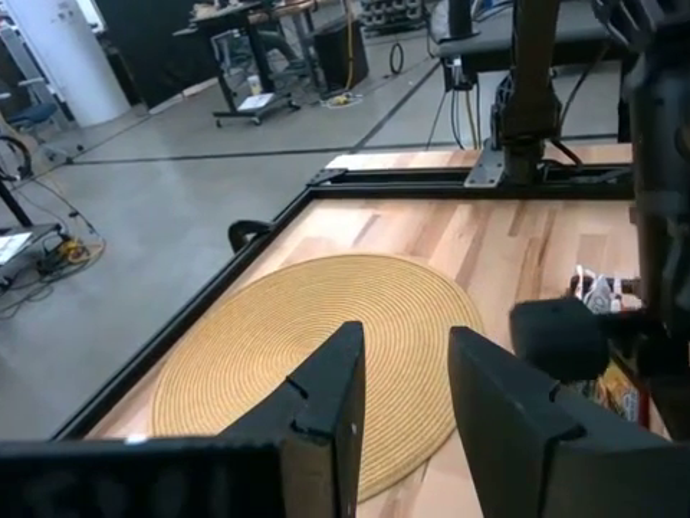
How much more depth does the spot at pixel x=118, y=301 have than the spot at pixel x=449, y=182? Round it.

175 centimetres

